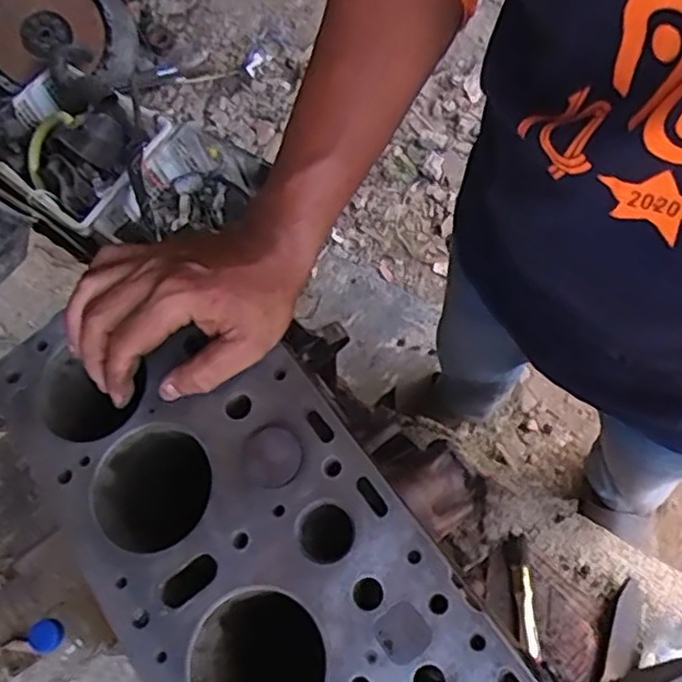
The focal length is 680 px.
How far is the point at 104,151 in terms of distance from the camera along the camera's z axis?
1734 millimetres

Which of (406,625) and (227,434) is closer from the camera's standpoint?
(406,625)

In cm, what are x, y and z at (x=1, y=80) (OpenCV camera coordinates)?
(-86.4, -66.4, 175.5)

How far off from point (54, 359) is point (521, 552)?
62.5cm

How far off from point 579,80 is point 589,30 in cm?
3.3

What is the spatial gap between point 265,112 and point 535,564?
5.201ft

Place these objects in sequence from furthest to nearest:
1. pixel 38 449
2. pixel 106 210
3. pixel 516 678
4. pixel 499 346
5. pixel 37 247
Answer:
pixel 106 210
pixel 37 247
pixel 499 346
pixel 38 449
pixel 516 678

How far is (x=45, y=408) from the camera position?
489 mm

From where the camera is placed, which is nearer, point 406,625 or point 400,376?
point 406,625

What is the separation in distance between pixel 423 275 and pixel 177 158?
694mm

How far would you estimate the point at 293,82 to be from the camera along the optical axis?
82.56 inches

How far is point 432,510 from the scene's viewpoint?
0.623m

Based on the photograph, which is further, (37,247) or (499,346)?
(37,247)

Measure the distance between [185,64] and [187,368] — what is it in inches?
77.46

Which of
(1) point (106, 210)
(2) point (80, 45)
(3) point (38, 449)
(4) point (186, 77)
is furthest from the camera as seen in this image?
(4) point (186, 77)

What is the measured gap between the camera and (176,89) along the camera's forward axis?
2.093 metres

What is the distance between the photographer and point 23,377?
0.479 metres

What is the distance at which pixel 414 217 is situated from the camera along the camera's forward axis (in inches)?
69.61

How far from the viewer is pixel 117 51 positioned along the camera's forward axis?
1.929 m

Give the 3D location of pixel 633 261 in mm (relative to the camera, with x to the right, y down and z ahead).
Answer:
(142, -39, 327)

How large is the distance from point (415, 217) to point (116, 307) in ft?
4.680

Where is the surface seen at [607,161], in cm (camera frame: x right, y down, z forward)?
(10.9, -7.3, 27.4)

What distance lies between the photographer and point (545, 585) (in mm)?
867
